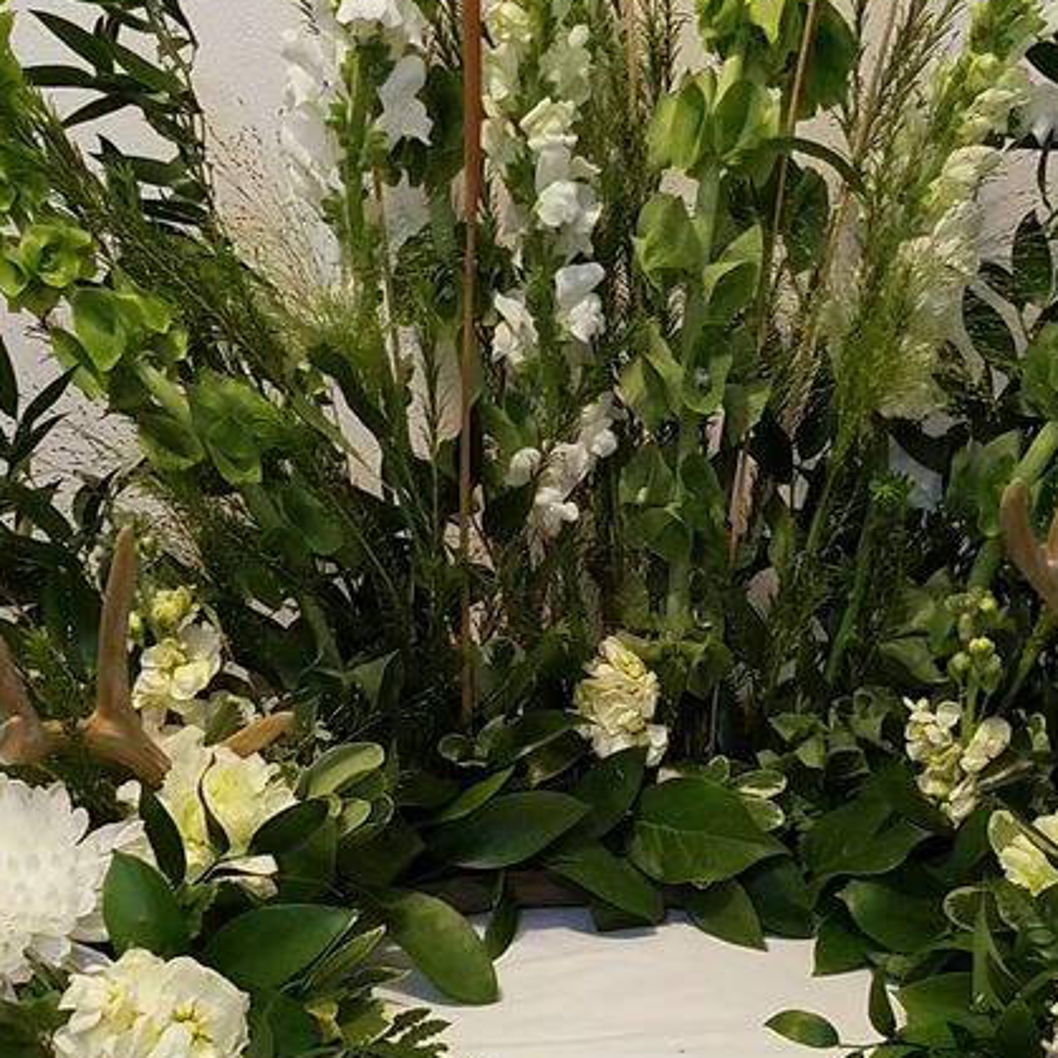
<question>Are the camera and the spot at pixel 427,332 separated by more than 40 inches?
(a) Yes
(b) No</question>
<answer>(a) Yes</answer>
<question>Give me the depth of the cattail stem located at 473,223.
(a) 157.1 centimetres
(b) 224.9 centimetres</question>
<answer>(a) 157.1 centimetres</answer>
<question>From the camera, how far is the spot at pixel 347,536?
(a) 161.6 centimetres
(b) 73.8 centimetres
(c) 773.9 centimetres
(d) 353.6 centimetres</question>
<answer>(a) 161.6 centimetres</answer>
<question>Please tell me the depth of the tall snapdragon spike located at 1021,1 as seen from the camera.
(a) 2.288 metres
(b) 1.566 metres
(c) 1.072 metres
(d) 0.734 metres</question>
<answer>(b) 1.566 metres</answer>
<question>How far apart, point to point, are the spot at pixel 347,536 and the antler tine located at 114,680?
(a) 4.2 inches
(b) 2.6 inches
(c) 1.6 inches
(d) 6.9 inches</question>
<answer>(d) 6.9 inches</answer>
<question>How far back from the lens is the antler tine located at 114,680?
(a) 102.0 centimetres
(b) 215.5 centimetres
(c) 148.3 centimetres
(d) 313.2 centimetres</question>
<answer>(c) 148.3 centimetres</answer>
